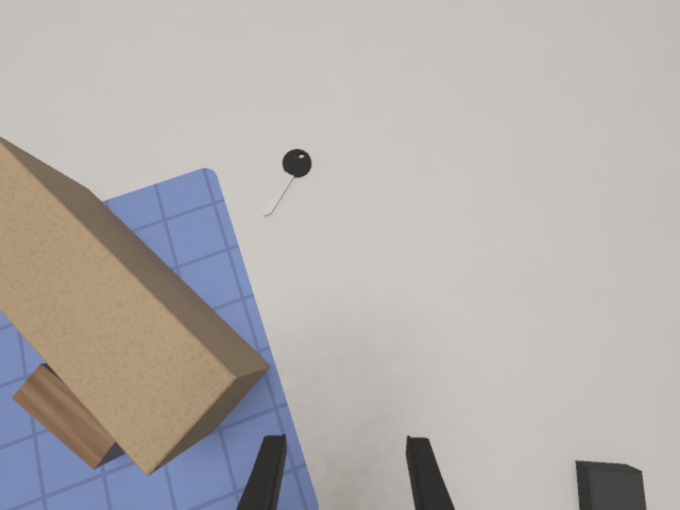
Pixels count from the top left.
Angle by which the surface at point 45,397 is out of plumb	90°
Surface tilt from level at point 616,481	0°
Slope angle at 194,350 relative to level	1°
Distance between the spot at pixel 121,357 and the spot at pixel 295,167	14.9 centimeters
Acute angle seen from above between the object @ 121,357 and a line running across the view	42°
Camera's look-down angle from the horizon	76°
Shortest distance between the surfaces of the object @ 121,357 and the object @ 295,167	6.4 centimeters
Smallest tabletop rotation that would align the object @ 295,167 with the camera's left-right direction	52°
